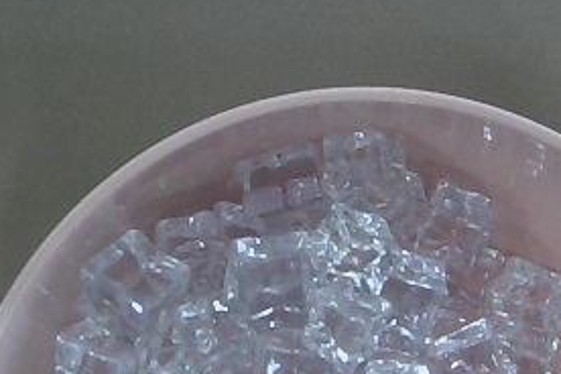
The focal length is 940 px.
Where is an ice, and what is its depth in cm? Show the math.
Location: (135, 279)
Endpoints: (100, 312), (163, 252)
Size in pixels = √((163 − 100)² + (312 − 252)²) = 87 px
True size ≈ 2.5 cm
Distance = focal length × true size ÷ size in pixels = 940 × 2.5 ÷ 87 = 27.0 cm
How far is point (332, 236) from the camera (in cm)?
27.4
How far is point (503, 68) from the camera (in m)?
0.329
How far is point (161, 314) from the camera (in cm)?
27.1
